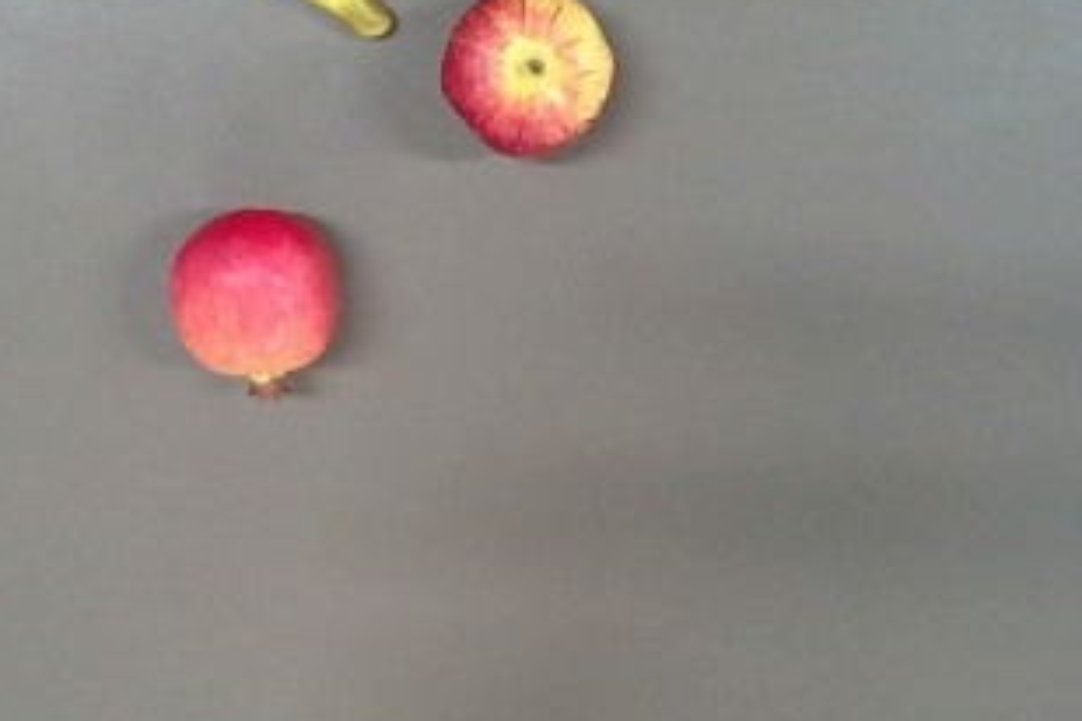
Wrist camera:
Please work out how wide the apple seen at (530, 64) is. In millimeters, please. 71 millimeters
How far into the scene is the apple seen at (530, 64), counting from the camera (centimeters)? I'd say 57.2 centimeters.
